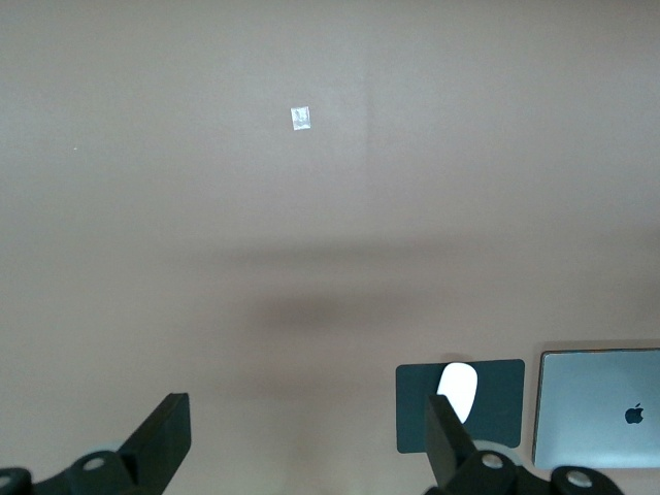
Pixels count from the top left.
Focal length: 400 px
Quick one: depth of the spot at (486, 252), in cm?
59.7 cm
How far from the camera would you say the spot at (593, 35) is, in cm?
53.3 cm
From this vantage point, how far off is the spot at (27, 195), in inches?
22.8 in
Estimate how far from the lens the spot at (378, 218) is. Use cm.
58.7 cm
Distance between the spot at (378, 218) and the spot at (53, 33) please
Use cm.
50.9 cm
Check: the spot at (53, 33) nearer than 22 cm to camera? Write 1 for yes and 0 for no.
0
